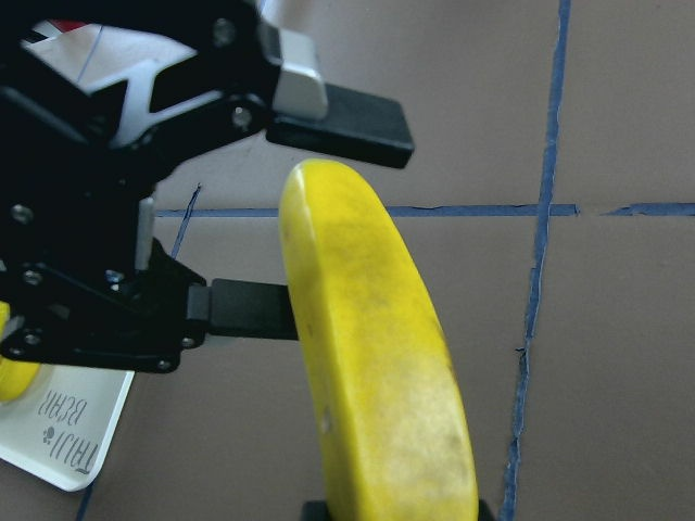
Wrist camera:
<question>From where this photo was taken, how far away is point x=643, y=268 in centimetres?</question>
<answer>34.2cm.</answer>
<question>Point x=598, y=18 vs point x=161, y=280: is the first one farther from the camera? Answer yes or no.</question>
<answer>Yes.</answer>
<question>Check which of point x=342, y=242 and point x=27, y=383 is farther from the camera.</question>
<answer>Point x=27, y=383.</answer>
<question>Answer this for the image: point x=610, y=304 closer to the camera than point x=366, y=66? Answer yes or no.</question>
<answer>Yes.</answer>
